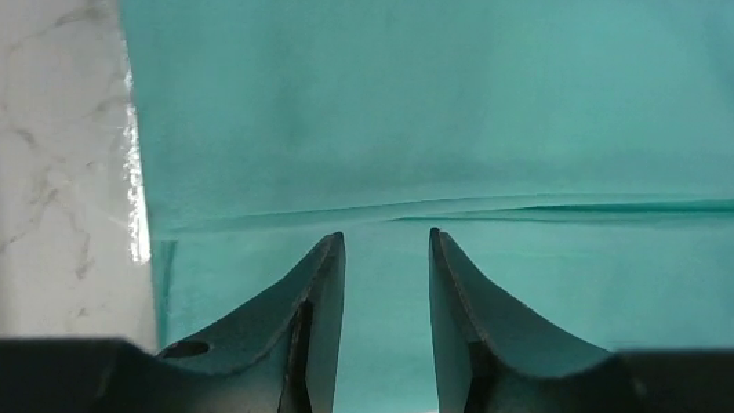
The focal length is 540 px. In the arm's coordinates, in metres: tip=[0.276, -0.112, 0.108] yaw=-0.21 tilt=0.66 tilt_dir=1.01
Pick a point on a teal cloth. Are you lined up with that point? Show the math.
Teal cloth: pixel (313, 101)
Going straight down, the gripper lands at: (330, 166)
Error right in the picture ≈ -0.006 m
Error up in the picture ≈ 0.029 m
Picture right, in the arm's axes = (cos(yaw), sin(yaw)) = (cos(-0.21), sin(-0.21)) = (0.978, -0.208)
Picture up, in the arm's axes = (-sin(yaw), cos(yaw)) = (0.208, 0.978)
Move = error right × picture right + error up × picture up = -0.006 × (0.978, -0.208) + 0.029 × (0.208, 0.978) = (0.000, 0.030) m
Target = tip + move = (0.276, -0.112) + (0.000, 0.030) = (0.276, -0.082) m
Distance to move = √(0.000² + 0.030²) = 0.030 m
Lined up (within 0.02 m)? 0.030 ≥ 0.02, so no
